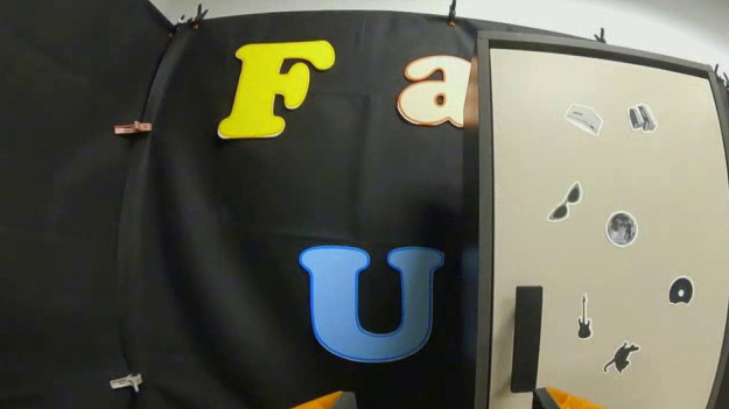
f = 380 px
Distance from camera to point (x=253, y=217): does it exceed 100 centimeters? Nope.
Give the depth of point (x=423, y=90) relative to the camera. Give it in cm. ~91.6 centimeters.
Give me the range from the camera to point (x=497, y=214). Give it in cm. ~41.4 centimeters.
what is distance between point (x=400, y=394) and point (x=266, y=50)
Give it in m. ~1.065 meters.
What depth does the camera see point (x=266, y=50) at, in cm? ~93.1 centimeters.
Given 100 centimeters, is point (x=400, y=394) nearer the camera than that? Yep.
